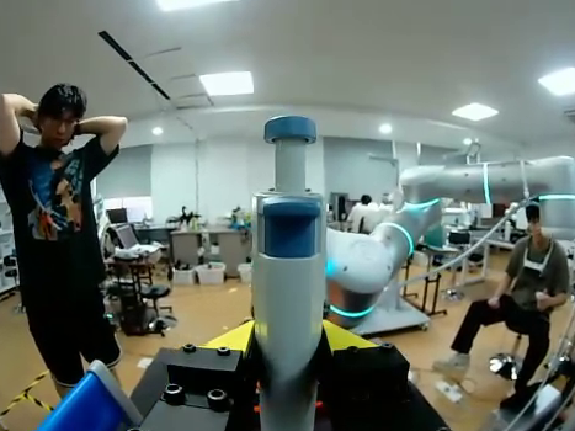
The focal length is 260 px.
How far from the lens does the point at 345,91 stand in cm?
321.3

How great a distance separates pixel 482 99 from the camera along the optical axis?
263.6cm

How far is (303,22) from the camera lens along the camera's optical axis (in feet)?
5.59

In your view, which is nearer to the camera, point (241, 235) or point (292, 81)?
point (292, 81)

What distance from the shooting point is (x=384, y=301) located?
2424 millimetres

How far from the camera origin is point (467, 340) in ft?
4.45

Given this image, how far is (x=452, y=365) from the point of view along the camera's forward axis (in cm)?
138.2

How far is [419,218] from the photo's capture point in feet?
1.92

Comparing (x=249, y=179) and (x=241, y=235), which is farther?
(x=249, y=179)

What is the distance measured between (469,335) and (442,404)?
21.05 inches

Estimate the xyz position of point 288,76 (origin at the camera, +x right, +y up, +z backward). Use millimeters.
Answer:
(17, 1634, -2777)

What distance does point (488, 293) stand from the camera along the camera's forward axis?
2.66m

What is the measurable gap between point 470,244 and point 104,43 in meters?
4.62

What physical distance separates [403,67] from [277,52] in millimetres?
1352

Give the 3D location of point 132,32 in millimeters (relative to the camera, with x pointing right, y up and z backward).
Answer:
(-1250, 1508, -1453)

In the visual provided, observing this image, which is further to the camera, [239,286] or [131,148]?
[131,148]

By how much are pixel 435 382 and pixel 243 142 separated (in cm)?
505.8
